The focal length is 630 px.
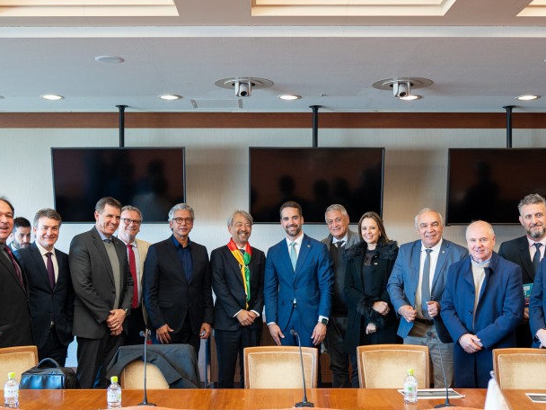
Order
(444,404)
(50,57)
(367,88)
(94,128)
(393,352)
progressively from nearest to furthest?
(444,404), (393,352), (50,57), (367,88), (94,128)

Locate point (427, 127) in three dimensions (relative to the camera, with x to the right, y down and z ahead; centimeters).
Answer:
(172, -87, 711)

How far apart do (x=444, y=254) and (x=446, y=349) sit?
0.67 metres

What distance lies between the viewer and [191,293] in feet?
16.7

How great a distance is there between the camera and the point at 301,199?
650 centimetres

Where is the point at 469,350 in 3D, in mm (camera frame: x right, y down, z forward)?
(1262, 935, 4109)

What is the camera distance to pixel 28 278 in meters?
4.55

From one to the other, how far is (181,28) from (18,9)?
1.00 meters

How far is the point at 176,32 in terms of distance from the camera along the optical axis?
401cm

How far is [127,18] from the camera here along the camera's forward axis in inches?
150

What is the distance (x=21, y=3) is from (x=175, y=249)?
7.28 ft

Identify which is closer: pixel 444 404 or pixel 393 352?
pixel 444 404

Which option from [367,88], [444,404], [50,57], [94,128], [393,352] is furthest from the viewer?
[94,128]

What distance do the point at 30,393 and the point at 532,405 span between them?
7.93 feet

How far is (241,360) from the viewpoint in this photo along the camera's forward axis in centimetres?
568

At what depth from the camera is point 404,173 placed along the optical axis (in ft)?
23.5

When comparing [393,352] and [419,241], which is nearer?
[393,352]

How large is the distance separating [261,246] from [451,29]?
3631mm

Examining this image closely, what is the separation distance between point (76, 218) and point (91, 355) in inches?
87.8

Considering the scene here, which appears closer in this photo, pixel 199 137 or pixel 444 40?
pixel 444 40

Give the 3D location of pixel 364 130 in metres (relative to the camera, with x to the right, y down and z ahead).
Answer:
(1.02, -0.83, 7.11)

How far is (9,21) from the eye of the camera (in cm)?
383

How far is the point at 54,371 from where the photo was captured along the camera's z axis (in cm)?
323
